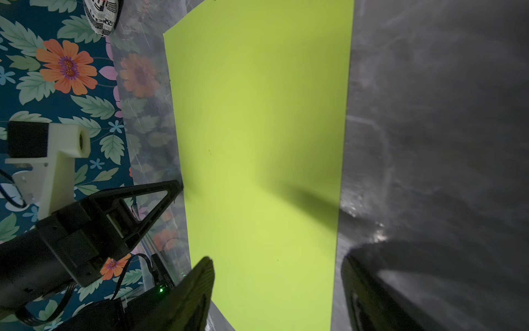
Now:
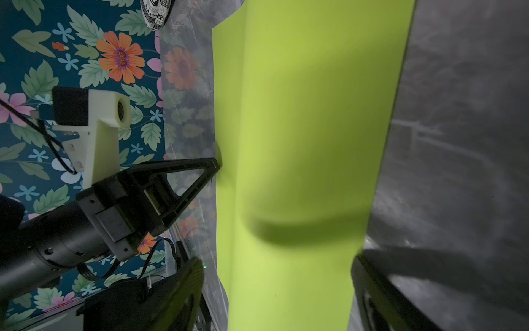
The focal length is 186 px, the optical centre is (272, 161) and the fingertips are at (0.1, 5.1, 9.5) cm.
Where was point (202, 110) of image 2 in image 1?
[168, 117]
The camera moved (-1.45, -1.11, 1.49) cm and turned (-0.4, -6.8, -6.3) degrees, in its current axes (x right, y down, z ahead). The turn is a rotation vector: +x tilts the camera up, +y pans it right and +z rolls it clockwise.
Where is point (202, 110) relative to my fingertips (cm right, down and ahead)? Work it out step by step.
Same point in image 1: (168, 117)
Lens distortion: small
Without the rotation = (168, 117) rotated by (0.4, 6.8, 6.3) degrees = (200, 109)
Shift in x = 200 - 202 = -2 px, too small to triangulate
Depth by eye ≈ 23.1 cm
Right of the camera ≈ -8.7 cm
Down from the camera ≈ -5.9 cm
Offset = (right, down, depth) - fingertips = (-8.7, -5.9, 23.1) - (0.1, 5.1, 9.5) = (-8.8, -11.0, 13.6) cm
Would closing now pinch that exact spot? no
